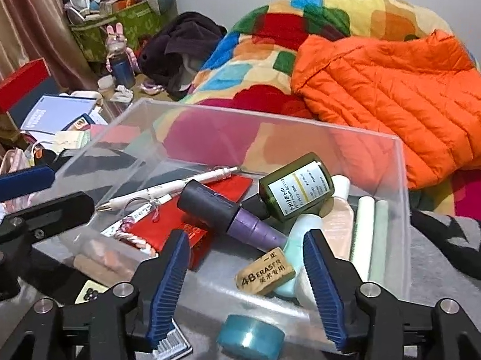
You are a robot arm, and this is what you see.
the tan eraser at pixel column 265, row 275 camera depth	183 millimetres.
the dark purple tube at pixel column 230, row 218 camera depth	202 millimetres.
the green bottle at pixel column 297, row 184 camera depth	213 millimetres.
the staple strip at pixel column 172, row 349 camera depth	154 millimetres.
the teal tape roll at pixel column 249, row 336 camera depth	138 millimetres.
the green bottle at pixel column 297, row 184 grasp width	56 millimetres.
